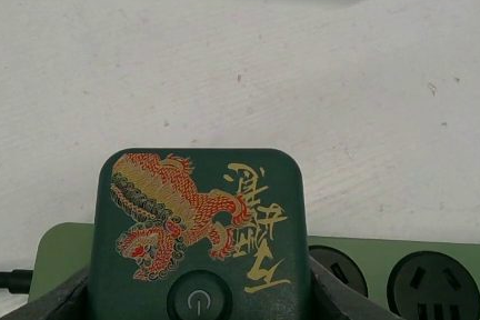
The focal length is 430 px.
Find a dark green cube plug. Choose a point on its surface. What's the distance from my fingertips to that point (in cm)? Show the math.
Where the fingertips would meet: pixel (207, 260), depth ≈ 14.8 cm
Dark green cube plug: pixel (198, 271), depth ≈ 10.6 cm
Ahead = object depth - fingertip depth = 10.6 - 14.8 = -4.2 cm
Right of the fingertips ≈ 0.0 cm
Down from the fingertips ≈ -0.4 cm
Total distance = √(ahead² + right² + down²) = √((-4.2)² + 0.0² + (-0.4)²) = 4.2 cm
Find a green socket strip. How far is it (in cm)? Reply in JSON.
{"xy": [445, 286], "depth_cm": 16.7}
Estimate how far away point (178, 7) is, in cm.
23.0
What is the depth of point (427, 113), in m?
0.22
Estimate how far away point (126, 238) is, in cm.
11.0
